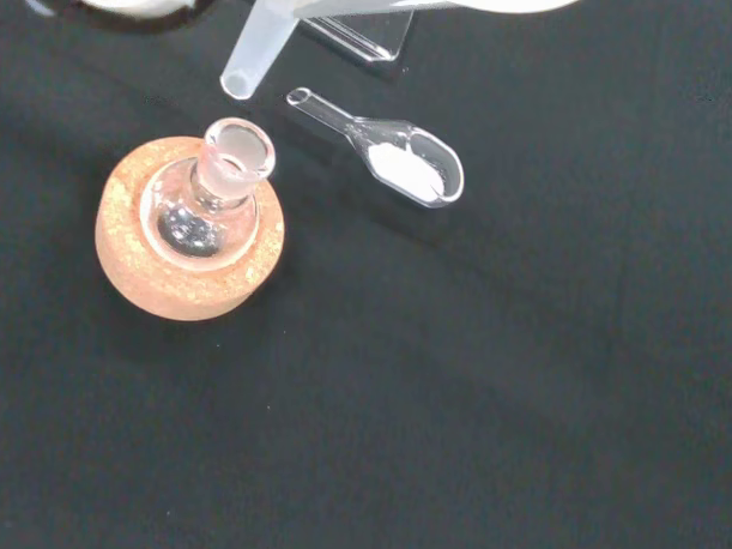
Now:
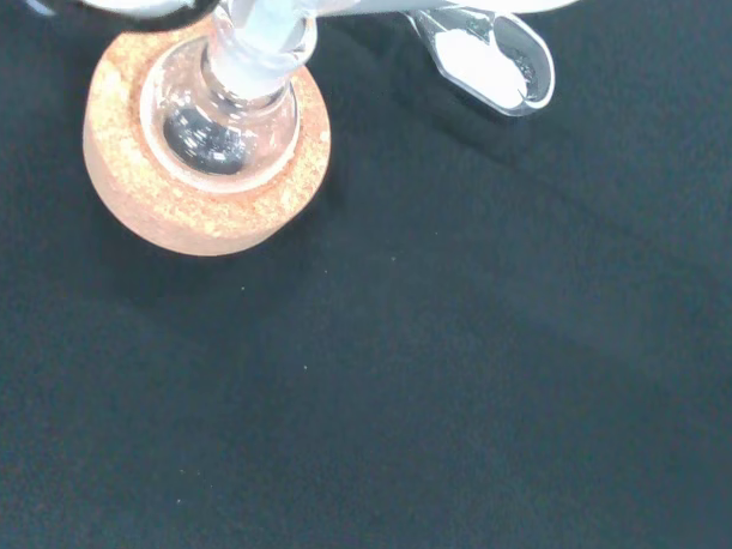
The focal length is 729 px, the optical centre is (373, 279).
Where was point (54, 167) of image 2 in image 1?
[73, 257]
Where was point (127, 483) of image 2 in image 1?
[127, 499]
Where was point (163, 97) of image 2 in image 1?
[160, 200]
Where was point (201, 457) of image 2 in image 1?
[186, 479]
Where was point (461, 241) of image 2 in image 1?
[395, 306]
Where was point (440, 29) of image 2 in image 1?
[371, 144]
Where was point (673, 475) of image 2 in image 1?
[581, 496]
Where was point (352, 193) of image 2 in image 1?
[305, 271]
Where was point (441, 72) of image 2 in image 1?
[374, 176]
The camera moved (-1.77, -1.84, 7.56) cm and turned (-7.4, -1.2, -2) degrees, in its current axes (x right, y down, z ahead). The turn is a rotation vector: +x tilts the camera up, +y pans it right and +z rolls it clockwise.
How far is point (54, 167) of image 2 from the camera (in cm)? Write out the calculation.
Same point in image 1: (73, 257)
Lens distortion: small
Corrected for the turn = (73, 257) rotated by (7.4, 1.2, 2) degrees = (89, 152)
Disparity in x = 89 − 54 = 35 px
Pixels from centre = 89 − 373 = -284 px
Depth = (focal length × move right − pixels from centre × move ahead) ÷ disparity = (729 × (-1.77) − (-284) × 7.56) ÷ 35 = (-1290.33 − (-2147.04)) ÷ 35 = 856.71 ÷ 35 = 24.5 cm
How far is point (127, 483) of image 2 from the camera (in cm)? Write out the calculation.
Same point in image 1: (127, 499)
Lens distortion: small
Corrected for the turn = (127, 499) rotated by (7.4, 1.2, 2) degrees = (145, 390)
Disparity in y = 390 − 483 = -93 px
Pixels from centre = 390 − 279 = 111 px
Depth = (focal length × move down − pixels from centre × move ahead) ÷ disparity = (729 × (-1.84) − 111 × 7.56) ÷ (-93) = (-1341.36 − 839.16) ÷ (-93) = -2180.52 ÷ (-93) = 23.4 cm
